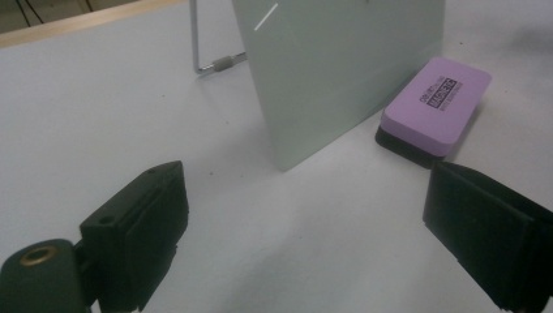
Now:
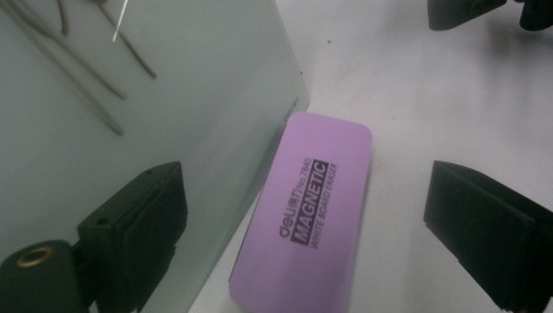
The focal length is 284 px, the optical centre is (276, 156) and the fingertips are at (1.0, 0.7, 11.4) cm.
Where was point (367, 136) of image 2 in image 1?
[487, 79]
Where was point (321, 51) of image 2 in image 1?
[453, 46]
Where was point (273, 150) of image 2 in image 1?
[413, 75]
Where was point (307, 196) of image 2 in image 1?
[440, 90]
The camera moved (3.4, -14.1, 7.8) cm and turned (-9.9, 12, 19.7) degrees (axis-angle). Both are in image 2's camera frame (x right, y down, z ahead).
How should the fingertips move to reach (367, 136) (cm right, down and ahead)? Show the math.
Match in image 1: (487, 79)
Lens distortion: small
Corrected for the turn = (487, 79) rotated by (9.9, -12, -19.7) degrees = (376, -20)
Shift in y = -20 − 136 = -156 px
Pixels from centre = -20 − 156 = -176 px
Depth = (focal length × move down − pixels from centre × move ahead) / shift = (284 × (-14.1) − (-176) × 7.8) / (-156) = (-4004.4 − (-1372.8)) / (-156) = -2631.6 / (-156) = 16.9 cm
Right of the camera = (x − centre x) × depth / focal length = (367 − 276) × 16.9 / 284 = 5.4 cm
Down from the camera = (y − centre y) × depth / focal length = (136 − 156) × 16.9 / 284 = -1.2 cm
From the fingertips = (right, down, depth) − fingertips = (5.4, -1.2, 16.9) − (1.0, 0.7, 11.4) = (4.4, -1.9, 5.5) cm
Between the fingers? no
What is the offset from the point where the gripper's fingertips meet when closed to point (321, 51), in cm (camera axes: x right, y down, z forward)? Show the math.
Match in image 1: (453, 46)
Lens distortion: small
Corrected for the turn = (453, 46) rotated by (9.9, -12, -19.7) degrees = (339, -47)
Shift in y = -47 − 51 = -98 px
Pixels from centre = -47 − 156 = -203 px
Depth = (focal length × move down − pixels from centre × move ahead) / shift = (284 × (-14.1) − (-203) × 7.8) / (-98) = (-4004.4 − (-1583.4)) / (-98) = -2421 / (-98) = 24.7 cm
Right of the camera = (x − centre x) × depth / focal length = (321 − 276) × 24.7 / 284 = 3.9 cm
Down from the camera = (y − centre y) × depth / focal length = (51 − 156) × 24.7 / 284 = -9.1 cm
From the fingertips = (right, down, depth) − fingertips = (3.9, -9.1, 24.7) − (1.0, 0.7, 11.4) = (2.9, -9.8, 13.3) cm
Between the fingers? no
